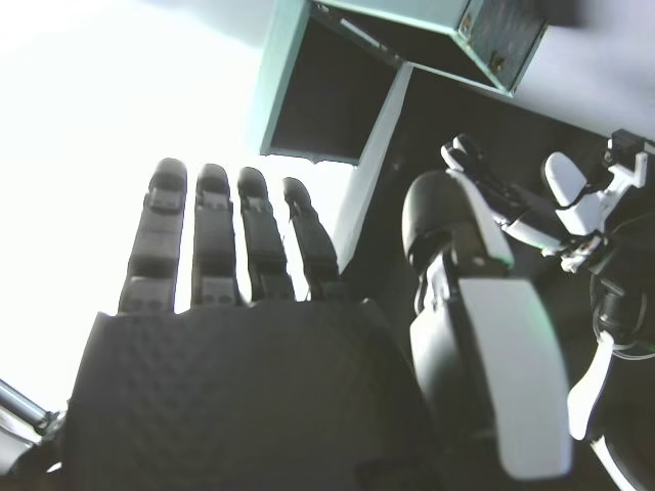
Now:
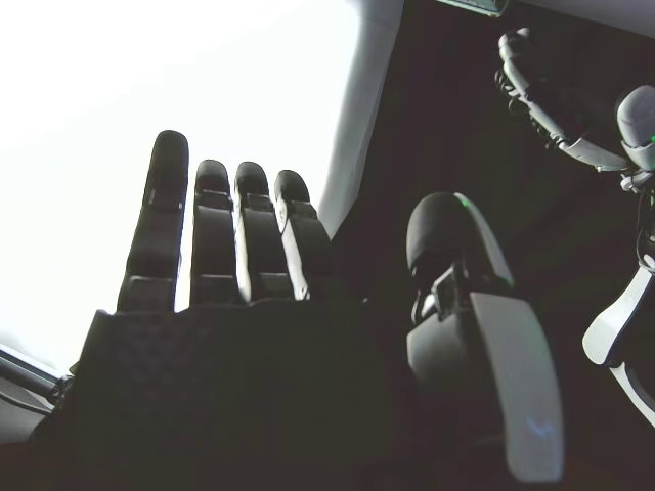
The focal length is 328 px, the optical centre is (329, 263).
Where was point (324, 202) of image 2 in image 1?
hidden
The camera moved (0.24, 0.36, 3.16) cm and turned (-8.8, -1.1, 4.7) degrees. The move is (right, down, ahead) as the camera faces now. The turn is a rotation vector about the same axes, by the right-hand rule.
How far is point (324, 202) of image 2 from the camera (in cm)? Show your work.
Match in image 1: hidden, so can't triangulate
Estimated depth ≈ 72.2 cm
